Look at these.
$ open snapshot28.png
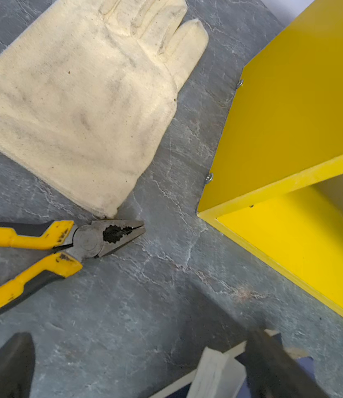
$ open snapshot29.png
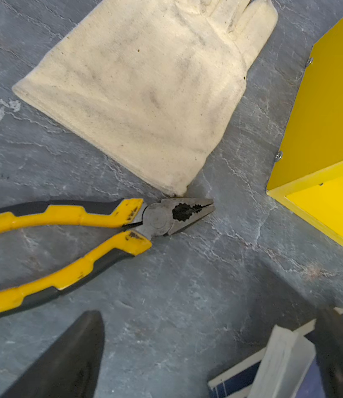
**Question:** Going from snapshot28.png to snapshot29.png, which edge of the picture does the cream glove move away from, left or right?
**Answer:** left

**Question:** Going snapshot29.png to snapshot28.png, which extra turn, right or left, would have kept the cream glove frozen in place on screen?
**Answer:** left

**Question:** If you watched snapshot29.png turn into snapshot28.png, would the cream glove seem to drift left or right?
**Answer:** left

